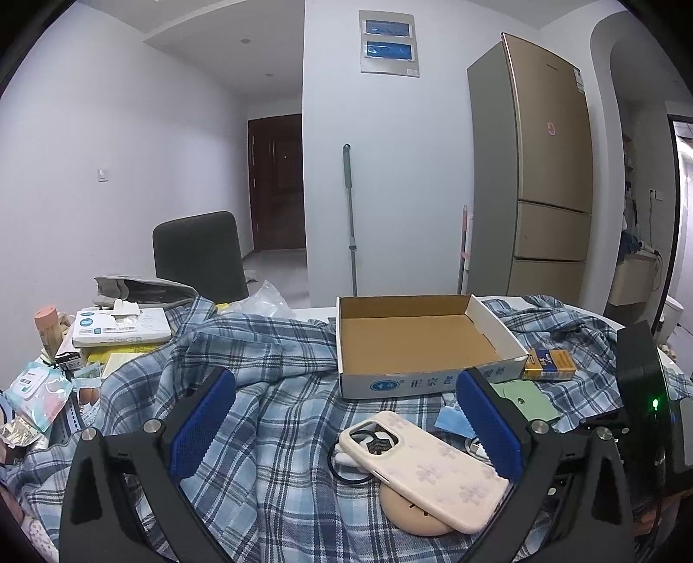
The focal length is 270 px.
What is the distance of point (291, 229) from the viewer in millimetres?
3990

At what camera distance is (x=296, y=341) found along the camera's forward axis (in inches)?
13.11

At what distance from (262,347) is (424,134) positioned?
4.573ft

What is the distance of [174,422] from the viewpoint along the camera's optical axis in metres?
0.065

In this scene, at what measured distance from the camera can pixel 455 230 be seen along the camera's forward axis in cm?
140.4

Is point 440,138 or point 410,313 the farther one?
point 440,138

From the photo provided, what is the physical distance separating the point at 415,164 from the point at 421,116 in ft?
0.951

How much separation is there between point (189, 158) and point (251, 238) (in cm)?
203.0

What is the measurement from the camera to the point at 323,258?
4.803ft

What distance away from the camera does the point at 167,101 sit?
1427 mm

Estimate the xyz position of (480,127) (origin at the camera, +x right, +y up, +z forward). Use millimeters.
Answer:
(713, 875, 1077)

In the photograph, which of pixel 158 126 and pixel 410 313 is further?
pixel 158 126

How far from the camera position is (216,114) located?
2362mm

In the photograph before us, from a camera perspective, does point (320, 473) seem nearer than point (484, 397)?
No

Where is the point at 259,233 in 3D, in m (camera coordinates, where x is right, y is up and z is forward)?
(-1.390, 0.937, 4.025)

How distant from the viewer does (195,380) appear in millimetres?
253

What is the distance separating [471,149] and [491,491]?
1.572 metres

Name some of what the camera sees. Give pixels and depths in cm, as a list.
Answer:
- dark chair (199, 256): 89.9 cm
- phone case (425, 468): 17.1 cm
- box (416, 342): 37.7 cm
- cloth (269, 412): 26.0 cm
